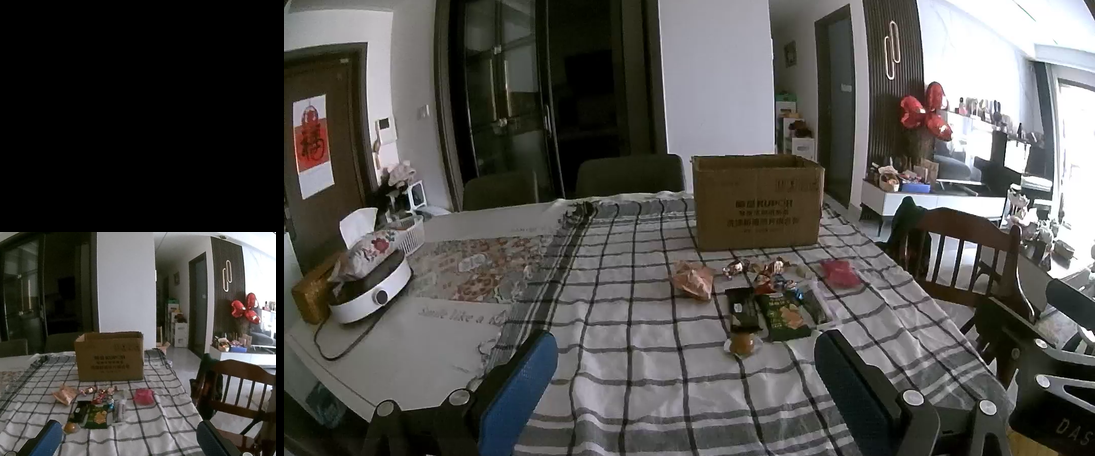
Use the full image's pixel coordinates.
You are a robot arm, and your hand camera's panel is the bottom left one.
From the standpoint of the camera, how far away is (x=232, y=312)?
243.3 cm

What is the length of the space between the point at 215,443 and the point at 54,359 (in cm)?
91.8

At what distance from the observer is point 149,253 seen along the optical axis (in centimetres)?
157.1

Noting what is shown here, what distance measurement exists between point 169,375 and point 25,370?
689 millimetres

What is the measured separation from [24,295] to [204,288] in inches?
120.61

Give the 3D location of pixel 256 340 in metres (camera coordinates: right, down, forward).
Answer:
(2.242, -0.174, 2.514)

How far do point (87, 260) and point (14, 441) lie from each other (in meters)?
1.891

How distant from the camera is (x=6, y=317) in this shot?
1.696 meters

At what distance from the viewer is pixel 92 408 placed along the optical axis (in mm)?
388

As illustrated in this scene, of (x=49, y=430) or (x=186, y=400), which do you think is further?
(x=186, y=400)

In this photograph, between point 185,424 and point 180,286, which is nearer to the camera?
point 185,424

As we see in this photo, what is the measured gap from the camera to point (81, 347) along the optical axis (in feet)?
1.725

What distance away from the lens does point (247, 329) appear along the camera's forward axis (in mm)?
2403

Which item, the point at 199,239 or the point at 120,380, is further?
the point at 199,239

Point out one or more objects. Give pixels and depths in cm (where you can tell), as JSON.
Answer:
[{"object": "wooden slatted chair", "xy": [241, 390]}, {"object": "pink lumpy pouch", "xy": [144, 396], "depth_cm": 43.4}, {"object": "open brown cardboard box", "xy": [109, 359], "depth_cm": 54.2}, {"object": "glossy green crisp packet", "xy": [97, 416], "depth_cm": 35.5}, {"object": "small round amber jelly cup", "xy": [71, 428], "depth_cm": 31.0}, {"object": "crinkled pink-orange bag", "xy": [64, 395], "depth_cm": 41.8}]

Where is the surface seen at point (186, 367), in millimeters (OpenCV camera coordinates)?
(821, 375, 2648)

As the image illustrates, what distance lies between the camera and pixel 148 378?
58.7cm

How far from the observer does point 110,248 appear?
1.527 m
